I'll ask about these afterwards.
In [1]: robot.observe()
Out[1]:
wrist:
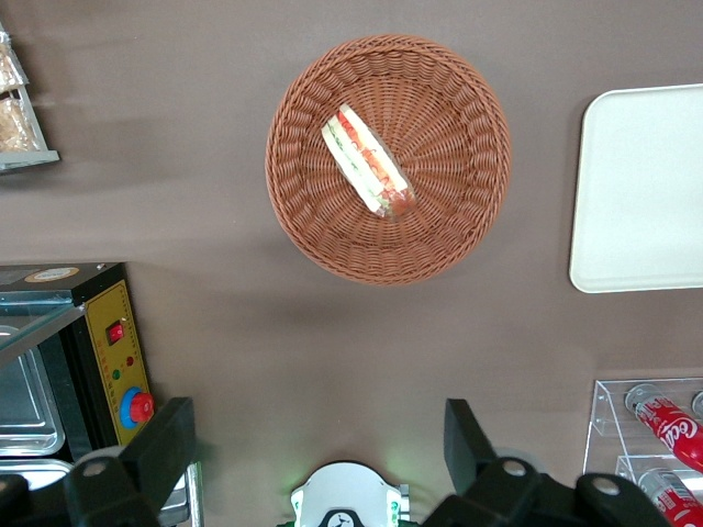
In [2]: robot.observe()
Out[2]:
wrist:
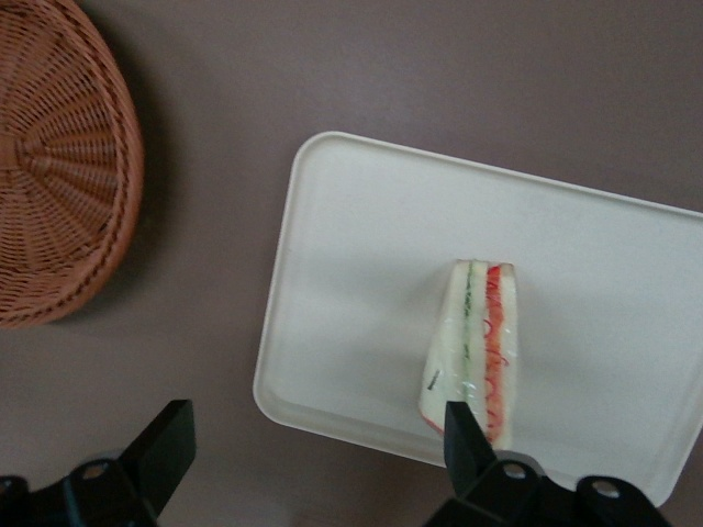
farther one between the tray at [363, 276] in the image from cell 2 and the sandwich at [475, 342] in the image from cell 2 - the tray
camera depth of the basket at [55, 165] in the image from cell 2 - 36 centimeters
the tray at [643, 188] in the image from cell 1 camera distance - 56 centimeters
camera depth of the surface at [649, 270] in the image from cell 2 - 34 centimeters
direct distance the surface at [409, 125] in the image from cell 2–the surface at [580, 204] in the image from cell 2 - 15 centimeters
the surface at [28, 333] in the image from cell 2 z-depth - 42 centimeters
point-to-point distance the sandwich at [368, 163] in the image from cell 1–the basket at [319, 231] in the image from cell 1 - 14 centimeters
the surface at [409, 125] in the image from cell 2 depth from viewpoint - 34 centimeters
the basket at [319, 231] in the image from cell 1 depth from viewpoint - 57 centimeters
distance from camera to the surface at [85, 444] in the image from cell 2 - 44 centimeters
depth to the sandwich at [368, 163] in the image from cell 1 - 46 centimeters
